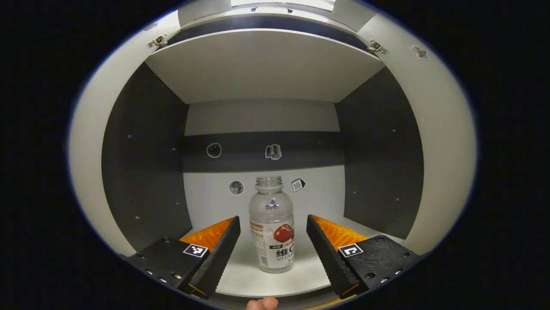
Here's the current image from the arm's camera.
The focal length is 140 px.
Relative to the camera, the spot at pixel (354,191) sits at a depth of 0.329 m.
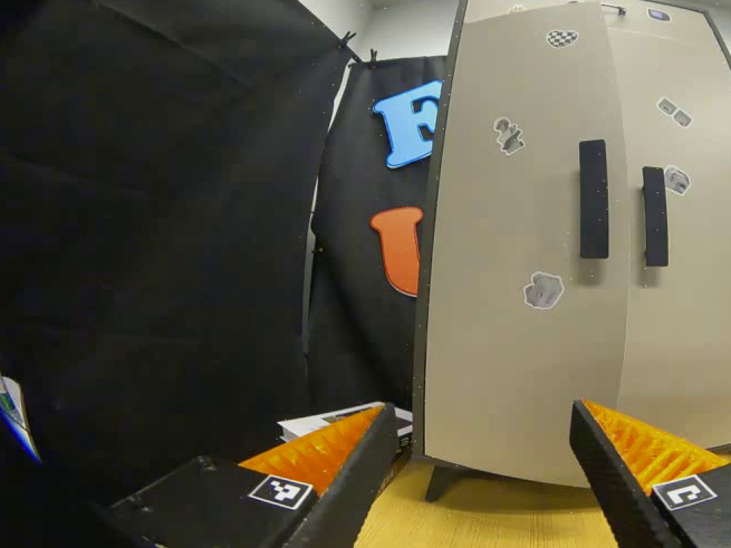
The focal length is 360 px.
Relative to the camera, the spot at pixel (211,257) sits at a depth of 0.766 m.
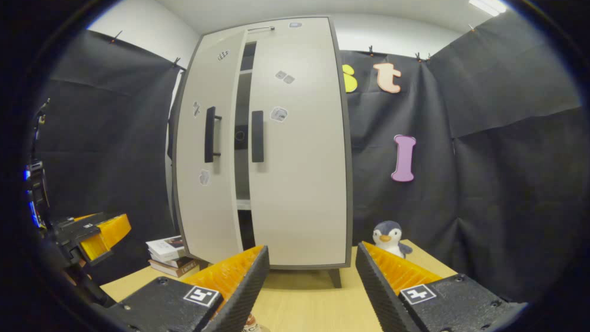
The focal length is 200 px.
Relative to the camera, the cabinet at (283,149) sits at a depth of 0.472 m.
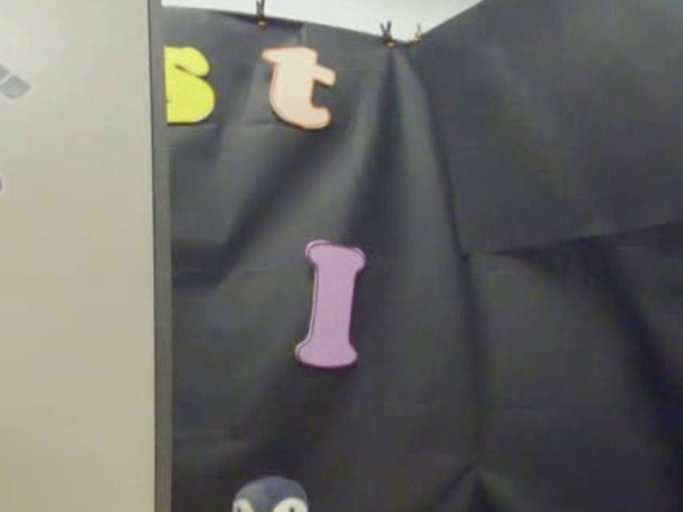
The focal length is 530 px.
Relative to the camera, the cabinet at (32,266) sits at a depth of 0.396 m.
